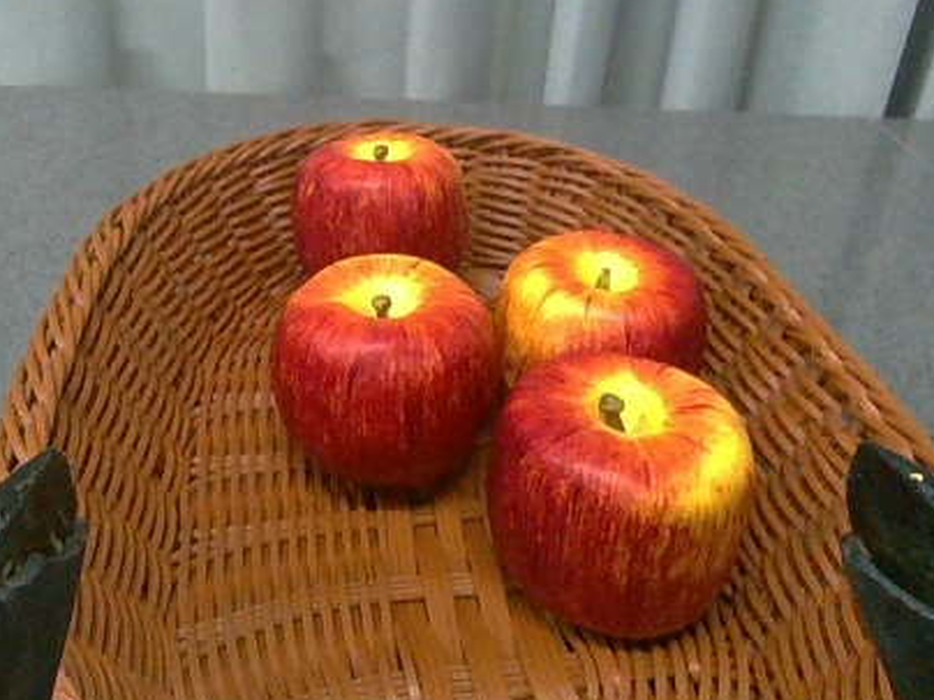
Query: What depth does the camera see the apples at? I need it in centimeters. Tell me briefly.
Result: 26.1 cm.
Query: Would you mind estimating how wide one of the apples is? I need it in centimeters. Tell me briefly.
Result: About 6.9 cm, judging by the image.
